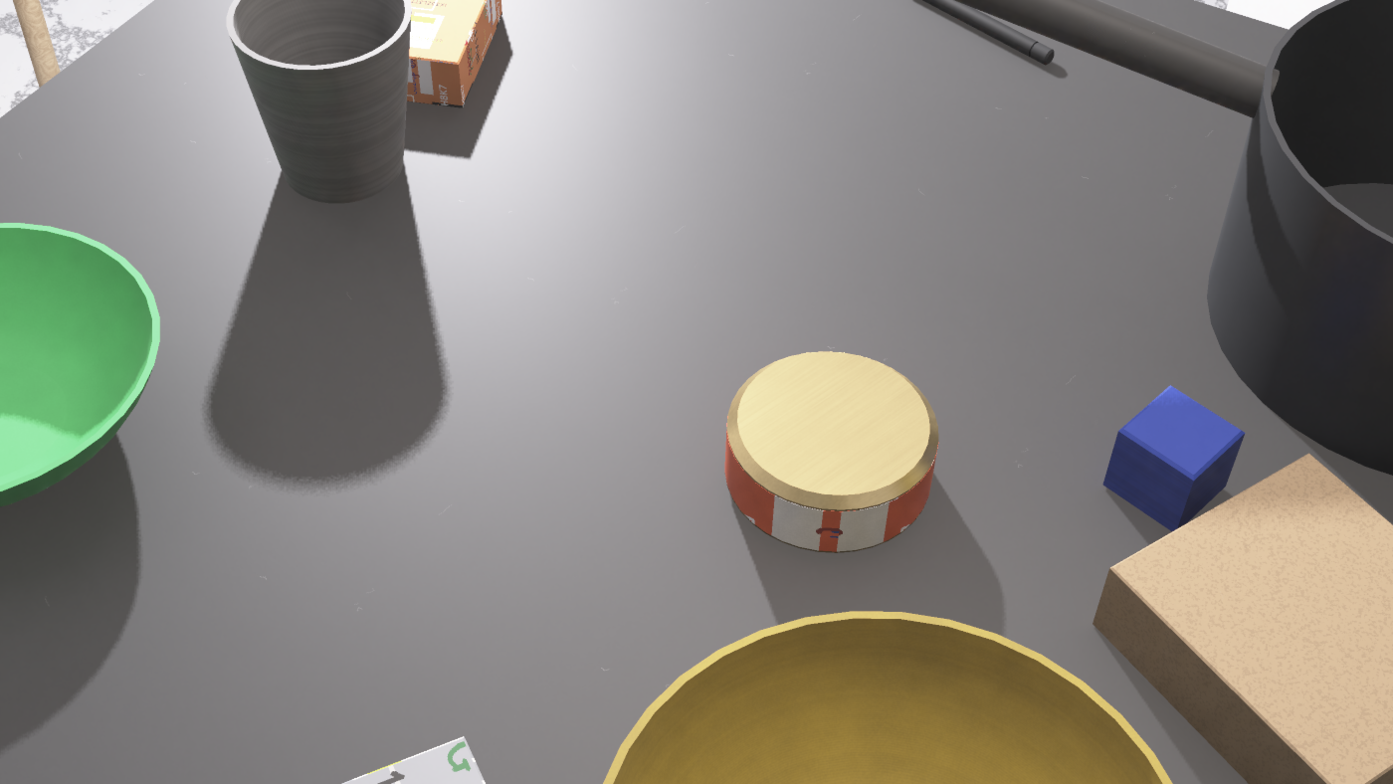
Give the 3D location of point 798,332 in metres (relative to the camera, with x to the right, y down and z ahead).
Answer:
(0.045, -0.026, 0.805)

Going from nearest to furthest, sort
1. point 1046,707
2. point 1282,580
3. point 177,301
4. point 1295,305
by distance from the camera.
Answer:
point 1046,707 → point 1282,580 → point 1295,305 → point 177,301

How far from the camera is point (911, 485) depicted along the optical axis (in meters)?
0.705

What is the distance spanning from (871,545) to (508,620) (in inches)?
5.73

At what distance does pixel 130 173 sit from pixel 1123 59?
0.466 metres

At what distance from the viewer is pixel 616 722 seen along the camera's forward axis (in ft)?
2.183

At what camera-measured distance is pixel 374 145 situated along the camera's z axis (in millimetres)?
836

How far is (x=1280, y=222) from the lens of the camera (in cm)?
73.1

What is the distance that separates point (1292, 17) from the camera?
1872 mm

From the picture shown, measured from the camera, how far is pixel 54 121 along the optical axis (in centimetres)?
89.4

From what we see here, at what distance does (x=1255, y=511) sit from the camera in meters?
0.692

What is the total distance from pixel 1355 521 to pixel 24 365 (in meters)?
0.550

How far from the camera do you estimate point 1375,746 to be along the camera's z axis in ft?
2.040

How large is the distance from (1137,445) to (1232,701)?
0.119 metres

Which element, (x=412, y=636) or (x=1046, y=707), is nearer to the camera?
(x=1046, y=707)

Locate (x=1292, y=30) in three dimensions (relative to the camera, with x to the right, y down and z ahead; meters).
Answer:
(0.255, -0.155, 0.773)

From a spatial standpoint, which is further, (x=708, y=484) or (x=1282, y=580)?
(x=708, y=484)
